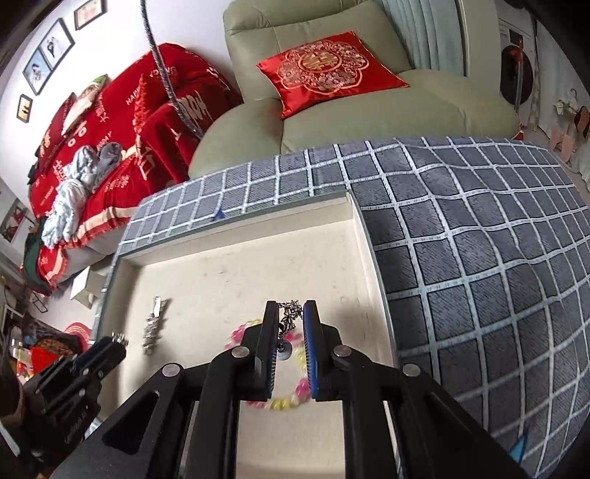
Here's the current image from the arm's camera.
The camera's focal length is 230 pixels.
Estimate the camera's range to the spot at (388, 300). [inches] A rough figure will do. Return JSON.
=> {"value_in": 6}
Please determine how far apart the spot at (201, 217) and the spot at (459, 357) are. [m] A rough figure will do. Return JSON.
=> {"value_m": 0.31}
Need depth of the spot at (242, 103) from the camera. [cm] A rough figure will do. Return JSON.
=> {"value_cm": 120}
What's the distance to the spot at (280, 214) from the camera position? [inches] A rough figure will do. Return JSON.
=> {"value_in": 8}
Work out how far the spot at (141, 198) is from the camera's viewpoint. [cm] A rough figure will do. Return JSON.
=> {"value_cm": 77}
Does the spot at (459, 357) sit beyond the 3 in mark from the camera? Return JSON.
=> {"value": true}
